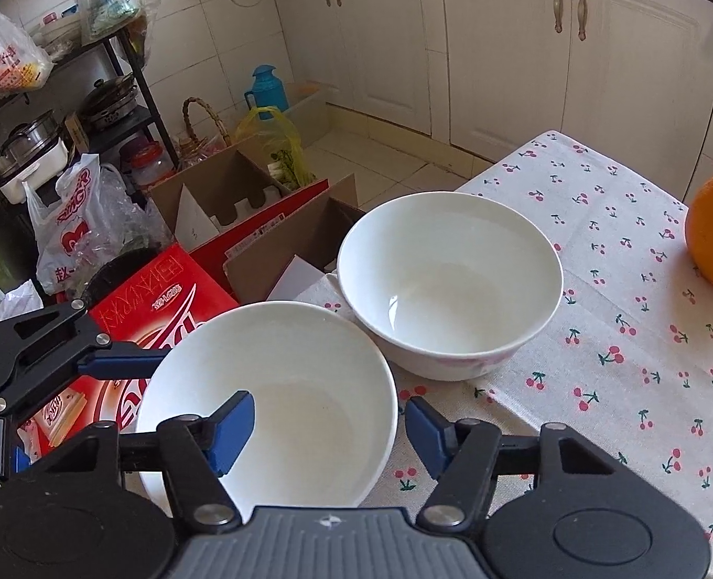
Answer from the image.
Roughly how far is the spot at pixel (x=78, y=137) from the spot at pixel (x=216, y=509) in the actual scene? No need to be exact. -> 1287 millimeters.
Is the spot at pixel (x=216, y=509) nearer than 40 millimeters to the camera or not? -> No.
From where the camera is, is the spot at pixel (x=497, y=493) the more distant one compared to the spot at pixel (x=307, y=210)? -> No.
